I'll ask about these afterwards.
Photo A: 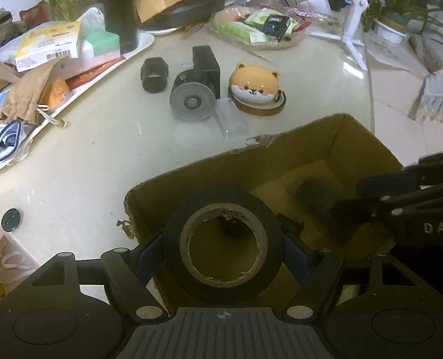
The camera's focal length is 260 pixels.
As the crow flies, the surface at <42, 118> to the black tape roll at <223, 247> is 29.6cm.
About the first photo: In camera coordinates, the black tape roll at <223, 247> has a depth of 22.7cm.
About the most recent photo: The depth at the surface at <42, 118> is 28.1cm.
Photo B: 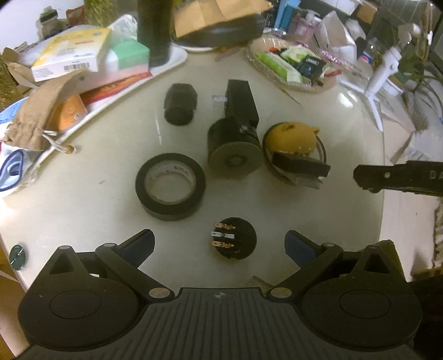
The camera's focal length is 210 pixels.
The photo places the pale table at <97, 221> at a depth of 18.8cm.
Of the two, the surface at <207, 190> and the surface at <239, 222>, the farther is the surface at <207, 190>.
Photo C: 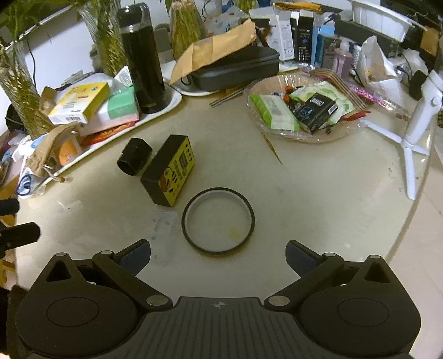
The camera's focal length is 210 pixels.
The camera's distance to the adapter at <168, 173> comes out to 24.3cm.
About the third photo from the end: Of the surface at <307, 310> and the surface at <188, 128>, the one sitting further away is the surface at <188, 128>.
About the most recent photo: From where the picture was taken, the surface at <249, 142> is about 33.1cm away.
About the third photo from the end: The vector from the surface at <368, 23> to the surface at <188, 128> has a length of 156.3cm.
